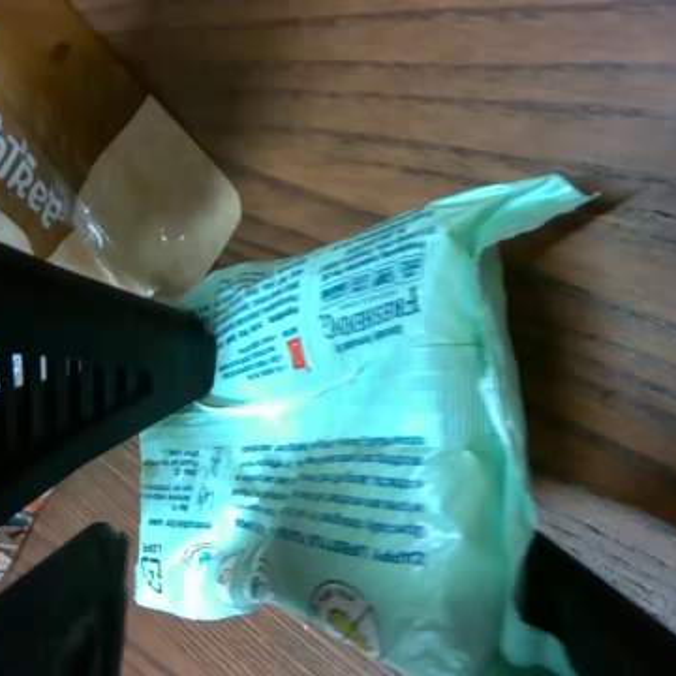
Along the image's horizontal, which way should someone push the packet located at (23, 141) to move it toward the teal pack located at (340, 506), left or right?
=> right
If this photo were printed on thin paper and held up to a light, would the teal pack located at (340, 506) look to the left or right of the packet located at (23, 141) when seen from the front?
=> right
